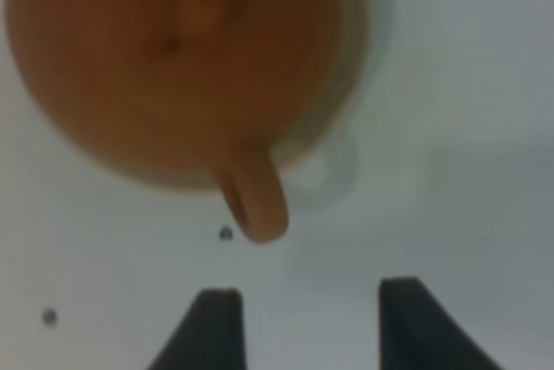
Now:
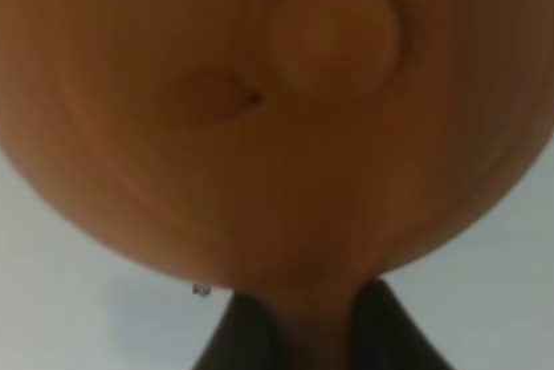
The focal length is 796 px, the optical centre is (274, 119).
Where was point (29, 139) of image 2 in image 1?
[68, 168]
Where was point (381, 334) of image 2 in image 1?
on the gripper
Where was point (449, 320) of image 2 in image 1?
[414, 214]
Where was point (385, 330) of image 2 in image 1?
on the gripper
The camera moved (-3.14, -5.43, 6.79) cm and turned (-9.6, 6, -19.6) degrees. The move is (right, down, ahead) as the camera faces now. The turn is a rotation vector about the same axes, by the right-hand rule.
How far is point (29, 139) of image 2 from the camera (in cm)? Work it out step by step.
In image 1: (68, 168)
Lens distortion: small
Corrected for the turn = (68, 168) rotated by (9.6, -6, 19.6) degrees = (-7, -54)
Parallax in y = -54 - 139 = -193 px
Pixels from centre = -54 - 119 = -173 px
Depth = (focal length × move down - pixels from centre × move ahead) / parallax = (796 × (-5.43) - (-173) × 6.79) / (-193) = (-4322.28 - (-1174.67)) / (-193) = -3147.61 / (-193) = 16.3 cm
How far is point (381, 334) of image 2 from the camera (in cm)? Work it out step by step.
In image 1: it moves with the camera, so can't triangulate
Estimated depth ≈ 9.7 cm
